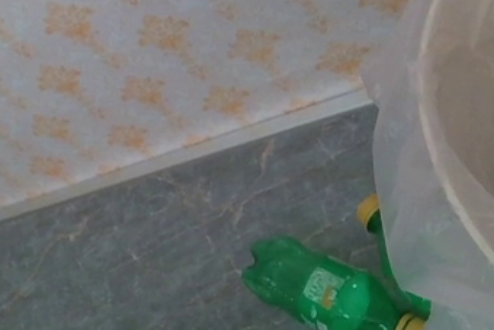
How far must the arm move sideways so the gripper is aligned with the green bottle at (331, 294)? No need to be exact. 9 cm right
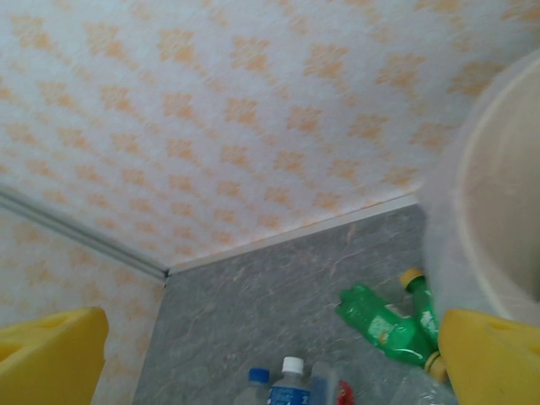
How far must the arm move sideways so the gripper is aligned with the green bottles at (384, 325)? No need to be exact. 14 cm right
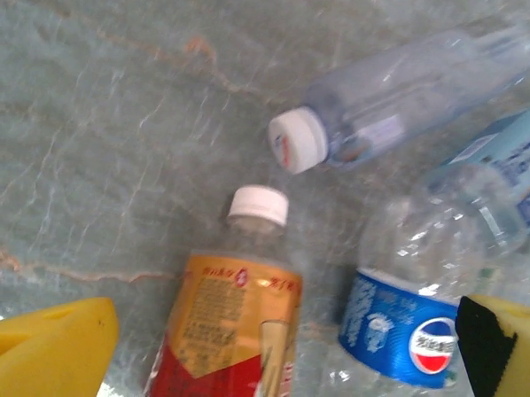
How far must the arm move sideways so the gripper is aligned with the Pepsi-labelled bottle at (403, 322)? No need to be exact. 6 cm right
